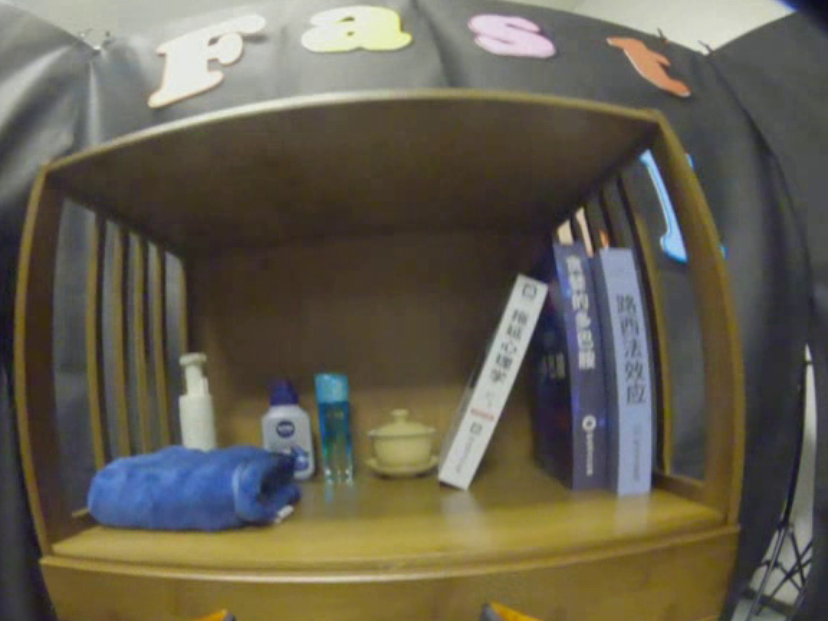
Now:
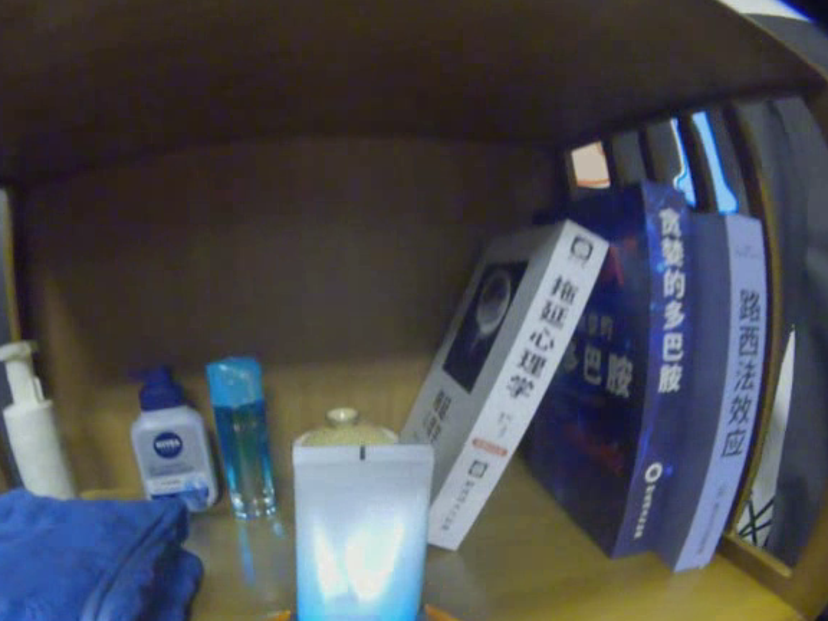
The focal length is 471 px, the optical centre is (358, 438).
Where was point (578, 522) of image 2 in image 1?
[554, 475]
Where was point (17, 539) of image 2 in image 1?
[188, 454]
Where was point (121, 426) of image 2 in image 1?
[252, 423]
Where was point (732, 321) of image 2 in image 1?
[612, 314]
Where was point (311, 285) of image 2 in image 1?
[383, 335]
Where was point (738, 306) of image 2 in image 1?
[615, 305]
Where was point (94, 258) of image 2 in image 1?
[240, 312]
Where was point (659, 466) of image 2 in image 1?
[592, 419]
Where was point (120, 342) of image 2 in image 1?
[256, 368]
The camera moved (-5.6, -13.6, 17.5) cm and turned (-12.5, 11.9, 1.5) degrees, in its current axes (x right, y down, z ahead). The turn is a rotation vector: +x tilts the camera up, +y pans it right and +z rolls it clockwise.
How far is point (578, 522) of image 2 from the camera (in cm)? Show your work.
In image 1: (554, 475)
Lens distortion: too large to triangulate
Depth ≈ 32.4 cm
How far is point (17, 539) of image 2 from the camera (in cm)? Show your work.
In image 1: (188, 454)
Lens distortion: too large to triangulate
Depth ≈ 21.7 cm
